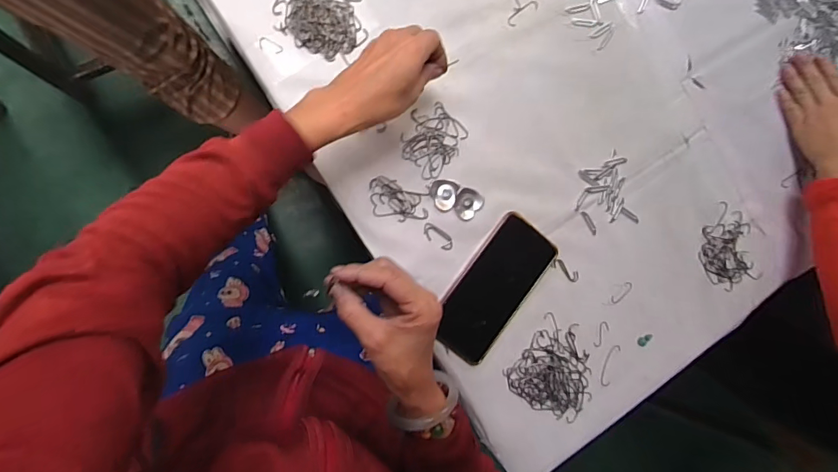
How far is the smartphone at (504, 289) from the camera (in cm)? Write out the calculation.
Opposite edges: (533, 226), (447, 348)
Physical size across the line of sight: about 17.3 cm
Size in the image = sqrt((533 - 447)^2 + (348 - 226)^2) = 149 px
Focal length: about 430 px
Depth = focal length * physical size / size in the image = 430 * 17.3 / 149 = 49.9 cm
